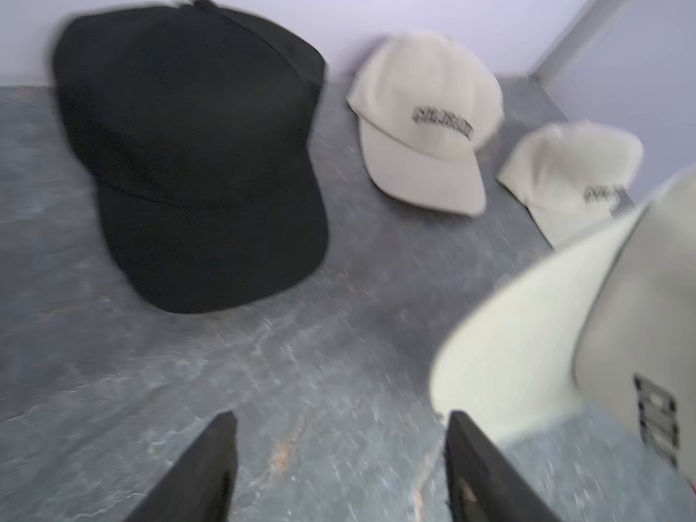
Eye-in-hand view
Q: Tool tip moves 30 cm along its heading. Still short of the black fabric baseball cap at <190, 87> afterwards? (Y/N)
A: N.
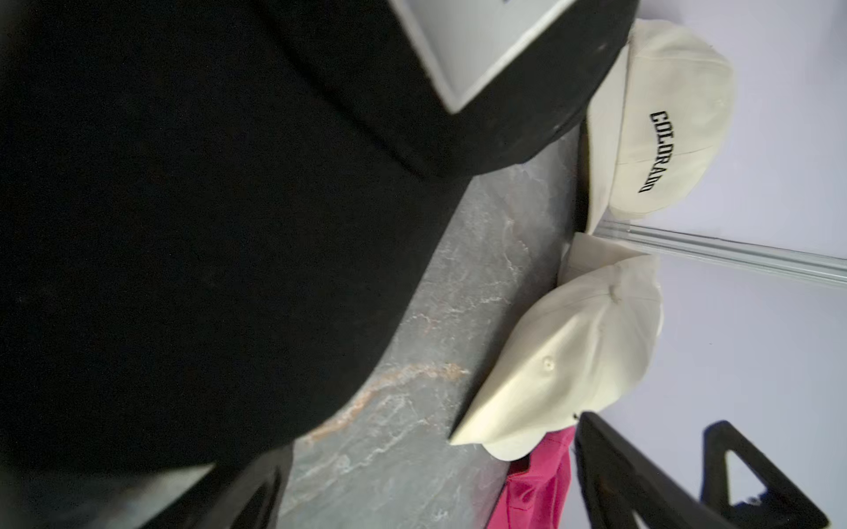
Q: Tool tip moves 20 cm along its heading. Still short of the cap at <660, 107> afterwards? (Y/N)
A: Y.
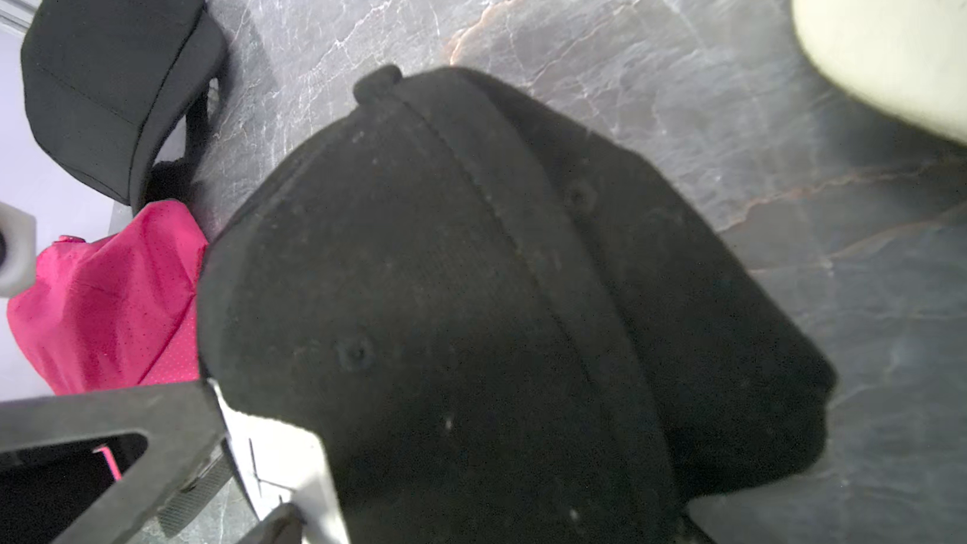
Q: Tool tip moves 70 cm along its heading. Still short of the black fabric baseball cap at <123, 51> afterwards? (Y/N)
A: N.
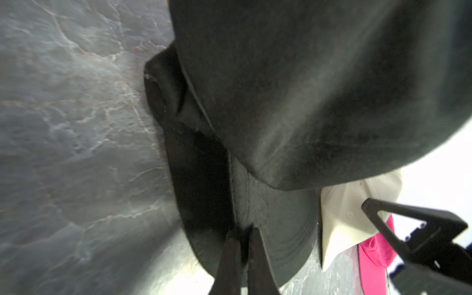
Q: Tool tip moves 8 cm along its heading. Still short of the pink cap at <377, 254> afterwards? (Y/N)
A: Y.
